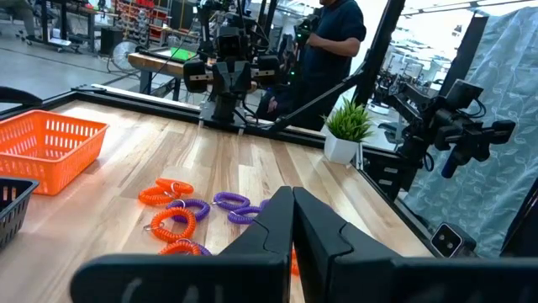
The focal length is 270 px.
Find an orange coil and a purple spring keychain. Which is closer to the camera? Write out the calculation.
Orange coil: pixel (165, 235), depth ~ 30.9 cm
Purple spring keychain: pixel (223, 197), depth ~ 42.8 cm
Depths: 30.9 < 42.8
Closer to the camera: orange coil
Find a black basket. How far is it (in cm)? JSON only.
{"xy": [18, 188], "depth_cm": 27.2}
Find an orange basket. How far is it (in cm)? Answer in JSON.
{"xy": [51, 142], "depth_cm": 43.7}
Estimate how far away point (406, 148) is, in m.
0.823
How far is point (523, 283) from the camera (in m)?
0.036
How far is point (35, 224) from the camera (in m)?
0.283
